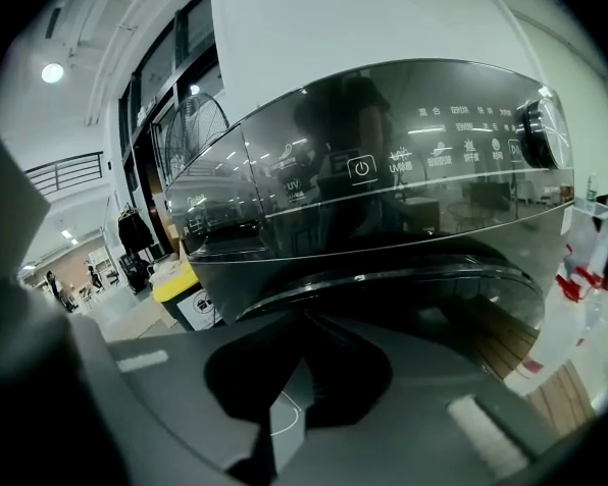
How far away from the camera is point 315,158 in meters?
0.103

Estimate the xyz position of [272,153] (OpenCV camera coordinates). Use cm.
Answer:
(-2.5, -7.2, 11.2)

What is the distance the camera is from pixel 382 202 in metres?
0.098

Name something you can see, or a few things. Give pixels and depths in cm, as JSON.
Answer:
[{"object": "control panel", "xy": [408, 164], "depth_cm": 8.3}]

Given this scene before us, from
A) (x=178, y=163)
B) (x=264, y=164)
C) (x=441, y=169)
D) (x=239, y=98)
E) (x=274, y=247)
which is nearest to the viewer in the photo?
(x=441, y=169)

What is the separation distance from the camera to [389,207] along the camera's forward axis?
0.097 m

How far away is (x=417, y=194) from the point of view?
95mm

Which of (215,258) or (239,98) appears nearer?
(215,258)

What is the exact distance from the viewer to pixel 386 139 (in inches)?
3.22

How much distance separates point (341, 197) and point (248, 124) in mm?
103

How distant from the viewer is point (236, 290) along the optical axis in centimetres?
20.4

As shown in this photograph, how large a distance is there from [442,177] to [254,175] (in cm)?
14.5

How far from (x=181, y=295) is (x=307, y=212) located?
0.778 m

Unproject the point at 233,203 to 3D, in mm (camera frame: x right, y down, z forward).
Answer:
(-73, -40, 147)

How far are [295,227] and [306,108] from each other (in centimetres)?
9.4

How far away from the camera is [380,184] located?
0.094 m

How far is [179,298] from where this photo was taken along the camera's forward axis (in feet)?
1.883

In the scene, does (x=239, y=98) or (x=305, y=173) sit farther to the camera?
(x=239, y=98)
